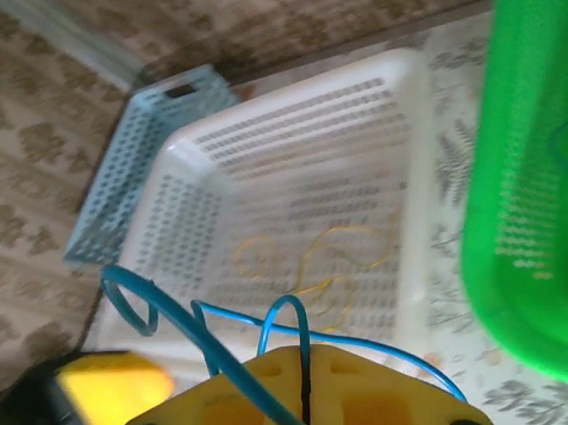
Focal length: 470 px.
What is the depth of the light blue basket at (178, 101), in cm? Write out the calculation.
Real size ≈ 33.8 cm
Edge pixels: (64, 255), (210, 67)
Size in pixels = √((210 − 64)² + (255 − 67)²) = 238 px
Depth = focal length × real size ÷ size in pixels = 470 × 33.8 ÷ 238 = 66.7 cm
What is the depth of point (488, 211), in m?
0.279
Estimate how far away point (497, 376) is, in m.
0.321
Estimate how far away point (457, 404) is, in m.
0.067
